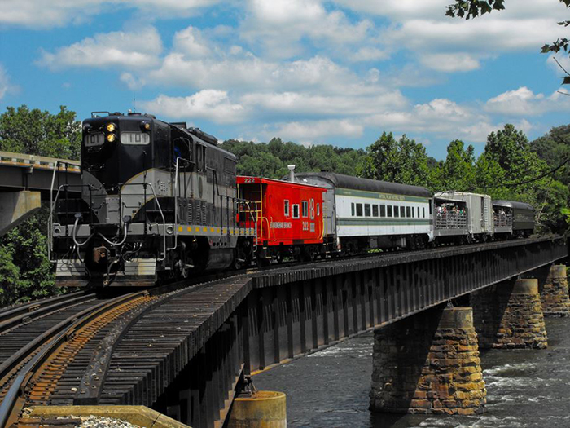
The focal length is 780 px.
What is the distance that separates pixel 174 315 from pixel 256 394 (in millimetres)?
5666

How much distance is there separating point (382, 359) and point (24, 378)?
106ft

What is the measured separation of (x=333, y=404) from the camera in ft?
130

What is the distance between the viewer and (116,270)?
58.1 feet

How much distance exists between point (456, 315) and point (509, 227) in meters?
34.2

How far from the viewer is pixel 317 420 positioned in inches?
1435

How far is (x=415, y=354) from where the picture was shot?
39125mm

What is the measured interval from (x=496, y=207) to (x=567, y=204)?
204ft

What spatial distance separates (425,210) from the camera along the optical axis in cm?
5159

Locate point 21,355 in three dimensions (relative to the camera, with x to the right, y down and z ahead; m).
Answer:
(-3.33, 1.79, 9.88)

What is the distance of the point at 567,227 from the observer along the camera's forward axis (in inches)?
371

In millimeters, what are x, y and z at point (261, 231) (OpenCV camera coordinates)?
(-834, 644, 28141)

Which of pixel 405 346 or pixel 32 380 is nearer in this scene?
pixel 32 380

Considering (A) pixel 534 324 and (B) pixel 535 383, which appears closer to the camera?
(B) pixel 535 383

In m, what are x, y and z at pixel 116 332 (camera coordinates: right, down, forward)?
(-2.24, 1.57, 10.44)

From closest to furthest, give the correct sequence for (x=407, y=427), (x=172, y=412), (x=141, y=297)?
1. (x=172, y=412)
2. (x=141, y=297)
3. (x=407, y=427)

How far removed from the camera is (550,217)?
9.75 m

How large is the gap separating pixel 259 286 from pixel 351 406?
23630mm

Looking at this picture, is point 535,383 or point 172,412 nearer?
point 172,412

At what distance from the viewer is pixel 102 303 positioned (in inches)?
582

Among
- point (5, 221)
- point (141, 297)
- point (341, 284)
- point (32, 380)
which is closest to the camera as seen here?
point (32, 380)

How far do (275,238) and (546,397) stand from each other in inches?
775

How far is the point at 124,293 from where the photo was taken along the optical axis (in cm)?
1817
